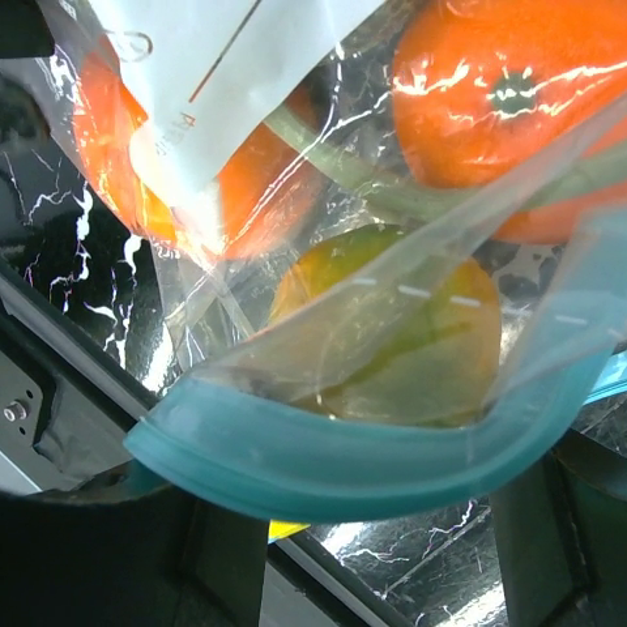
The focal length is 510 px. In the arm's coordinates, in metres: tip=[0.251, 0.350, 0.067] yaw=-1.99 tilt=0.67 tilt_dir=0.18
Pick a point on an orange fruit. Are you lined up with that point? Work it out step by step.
Orange fruit: at (495, 77)
Going straight down, the gripper lands at: (444, 324)
Error right in the image: about 0.031 m
Error up in the image: about 0.080 m
Image right, in the arm's axes = (cos(yaw), sin(yaw)) = (cos(-1.99), sin(-1.99)) = (-0.407, -0.913)
Image up, in the arm's axes = (-sin(yaw), cos(yaw)) = (0.913, -0.407)
Move = error right * image right + error up * image up = 0.031 * (-0.407, -0.913) + 0.080 * (0.913, -0.407) = (0.060, -0.061) m
New position = tip + move = (0.251, 0.350) + (0.060, -0.061) = (0.311, 0.289) m
Length of the move = sqrt(0.060^2 + (-0.061)^2) = 0.086 m
Lined up (within 0.02 m)? 0.086 >= 0.02, so no
